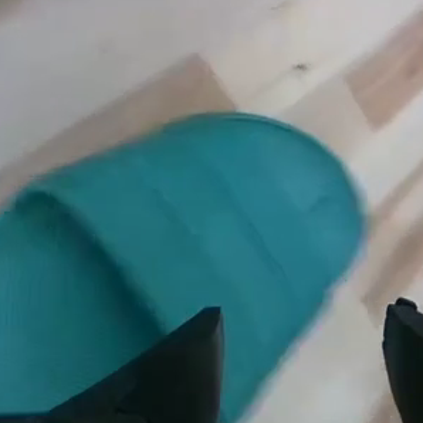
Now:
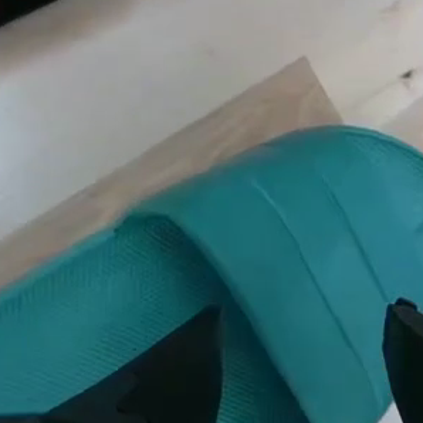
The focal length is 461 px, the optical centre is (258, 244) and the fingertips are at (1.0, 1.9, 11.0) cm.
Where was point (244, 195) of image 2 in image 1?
[130, 174]
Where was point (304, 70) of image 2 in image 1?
[197, 64]
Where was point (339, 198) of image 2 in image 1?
[227, 178]
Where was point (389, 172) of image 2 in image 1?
[278, 154]
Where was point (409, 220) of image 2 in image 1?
[301, 199]
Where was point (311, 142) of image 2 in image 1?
[203, 128]
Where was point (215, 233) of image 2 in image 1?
[98, 207]
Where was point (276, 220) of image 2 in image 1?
[158, 194]
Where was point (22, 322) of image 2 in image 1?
out of view
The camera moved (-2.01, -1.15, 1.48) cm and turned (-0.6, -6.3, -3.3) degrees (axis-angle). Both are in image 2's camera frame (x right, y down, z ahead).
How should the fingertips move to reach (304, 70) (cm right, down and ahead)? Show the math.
Match in image 1: (197, 64)
Lens distortion: small
Without the rotation = (197, 64) rotated by (0.6, 6.3, 3.3) degrees = (258, 58)
Parallax in x = 258 − 304 = -46 px
Pixels from centre = 258 − 258 = 0 px
Depth = (focal length × move right − pixels from centre × move ahead) ÷ parallax = (461 × (-2.01) − 0 × 1.48) ÷ (-46) = (-926.61 − 0) ÷ (-46) = -926.61 ÷ (-46) = 20.1 cm
Right of the camera = (x − centre x) × depth ÷ focal length = (304 − 258) × 20.1 ÷ 461 = 2.0 cm
Down from the camera = (y − centre y) × depth ÷ focal length = (70 − 244) × 20.1 ÷ 461 = -7.6 cm
From the fingertips = (right, down, depth) − fingertips = (2.0, -7.6, 20.1) − (1.0, 1.9, 11.0) = (1.0, -9.5, 9.1) cm
Would closing now pinch that exact spot? no
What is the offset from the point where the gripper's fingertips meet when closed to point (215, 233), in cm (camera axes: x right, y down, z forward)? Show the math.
Match in image 1: (98, 207)
Lens distortion: small
Without the rotation = (98, 207) rotated by (0.6, 6.3, 3.3) degrees = (155, 196)
Parallax in x = 155 − 215 = -60 px
Pixels from centre = 155 − 258 = -103 px
Depth = (focal length × move right − pixels from centre × move ahead) ÷ parallax = (461 × (-2.01) − (-103) × 1.48) ÷ (-60) = (-926.61 − (-152.44)) ÷ (-60) = -774.17 ÷ (-60) = 12.9 cm
Right of the camera = (x − centre x) × depth ÷ focal length = (215 − 258) × 12.9 ÷ 461 = -1.2 cm
Down from the camera = (y − centre y) × depth ÷ focal length = (233 − 244) × 12.9 ÷ 461 = -0.3 cm
From the fingertips = (right, down, depth) − fingertips = (-1.2, -0.3, 12.9) − (1.0, 1.9, 11.0) = (-2.2, -2.2, 1.9) cm
Would closing now pinch that exact spot? no
